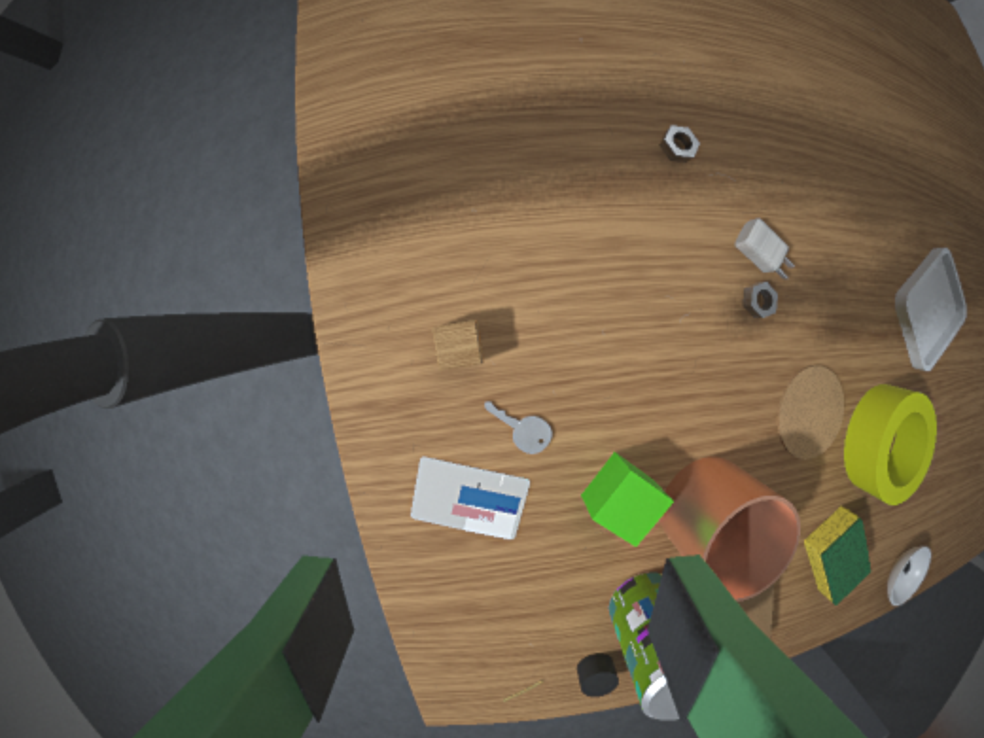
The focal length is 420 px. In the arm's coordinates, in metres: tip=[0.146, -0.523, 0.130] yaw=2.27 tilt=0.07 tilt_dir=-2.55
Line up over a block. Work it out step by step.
Block: pixel (625, 500)
Spot straight below the gripper: (498, 410)
Error right in the picture ~ 0.087 m
Error up in the picture ~ -0.055 m
Picture right, in the arm's axes = (cos(yaw), sin(yaw)) = (cos(2.27), sin(2.27)) = (-0.644, 0.765)
Picture up, in the arm's axes = (-sin(yaw), cos(yaw)) = (-0.765, -0.644)
Move = error right * picture right + error up * picture up = 0.087 * (-0.644, 0.765) + (-0.055) * (-0.765, -0.644) = (-0.014, 0.102) m
Goal = tip + move = (0.146, -0.523) + (-0.014, 0.102) = (0.132, -0.421) m
Distance to move = sqrt((-0.014)**2 + 0.102**2) = 0.103 m
Lined up before moving (within 0.02 m)? 0.103 >= 0.02, so no
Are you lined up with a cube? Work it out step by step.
Cube: pixel (458, 345)
Spot straight below the gripper: (498, 410)
Error right in the picture ~ -0.026 m
Error up in the picture ~ 0.049 m
Picture right, in the arm's axes = (cos(yaw), sin(yaw)) = (cos(2.27), sin(2.27)) = (-0.644, 0.765)
Picture up, in the arm's axes = (-sin(yaw), cos(yaw)) = (-0.765, -0.644)
Move = error right * picture right + error up * picture up = -0.026 * (-0.644, 0.765) + 0.049 * (-0.765, -0.644) = (-0.021, -0.051) m
Goal = tip + move = (0.146, -0.523) + (-0.021, -0.051) = (0.125, -0.574) m
Distance to move = sqrt((-0.021)**2 + (-0.051)**2) = 0.055 m
Lined up (within 0.02 m)? 0.055 >= 0.02, so no
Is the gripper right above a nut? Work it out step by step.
Nut: pixel (767, 299)
Spot straight below the gripper: (498, 410)
Error right in the picture ~ 0.216 m
Error up in the picture ~ 0.093 m
Picture right, in the arm's axes = (cos(yaw), sin(yaw)) = (cos(2.27), sin(2.27)) = (-0.644, 0.765)
Picture up, in the arm's axes = (-sin(yaw), cos(yaw)) = (-0.765, -0.644)
Move = error right * picture right + error up * picture up = 0.216 * (-0.644, 0.765) + 0.093 * (-0.765, -0.644) = (-0.210, 0.105) m
Goal = tip + move = (0.146, -0.523) + (-0.210, 0.105) = (-0.064, -0.418) m
Distance to move = sqrt((-0.210)**2 + 0.105**2) = 0.235 m
Lined up (within 0.02 m)? 0.235 >= 0.02, so no
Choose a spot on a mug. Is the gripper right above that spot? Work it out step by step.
Mug: pixel (746, 536)
Spot straight below the gripper: (498, 410)
Error right in the picture ~ 0.211 m
Error up in the picture ~ -0.103 m
Picture right, in the arm's axes = (cos(yaw), sin(yaw)) = (cos(2.27), sin(2.27)) = (-0.644, 0.765)
Picture up, in the arm's axes = (-sin(yaw), cos(yaw)) = (-0.765, -0.644)
Move = error right * picture right + error up * picture up = 0.211 * (-0.644, 0.765) + (-0.103) * (-0.765, -0.644) = (-0.057, 0.228) m
Goal = tip + move = (0.146, -0.523) + (-0.057, 0.228) = (0.089, -0.295) m
Distance to move = sqrt((-0.057)**2 + 0.228**2) = 0.235 m
Lined up (within 0.02 m)? 0.235 >= 0.02, so no
